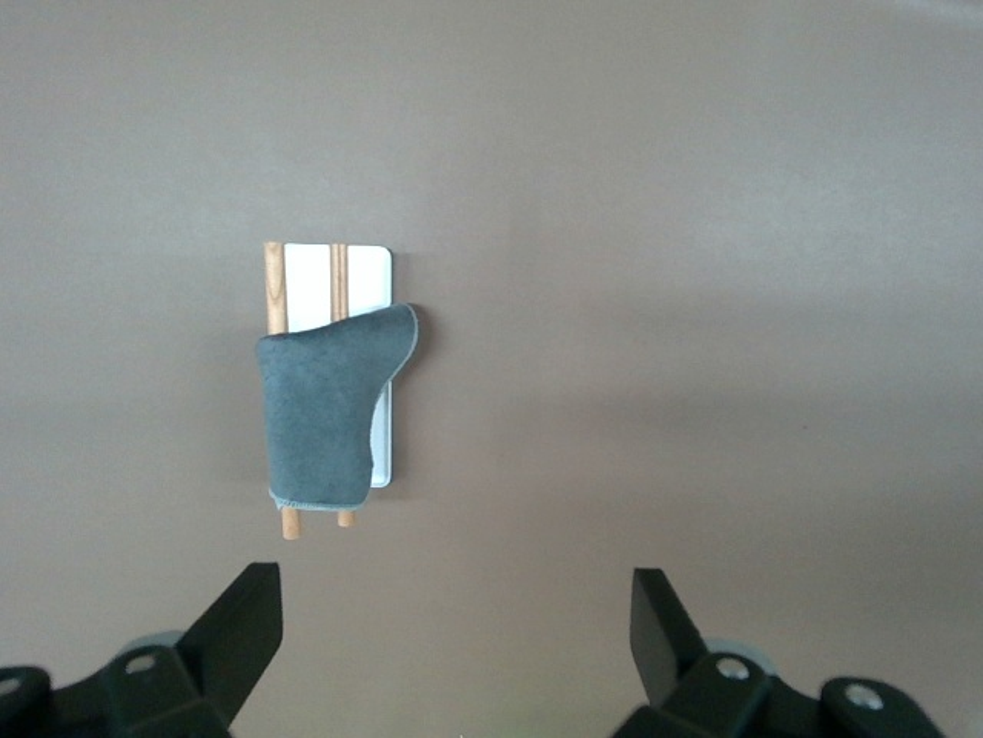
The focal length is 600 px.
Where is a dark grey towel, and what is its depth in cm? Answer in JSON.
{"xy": [326, 375], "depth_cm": 46.9}
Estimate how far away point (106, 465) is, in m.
0.60
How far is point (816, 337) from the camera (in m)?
0.59
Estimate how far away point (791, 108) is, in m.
0.55
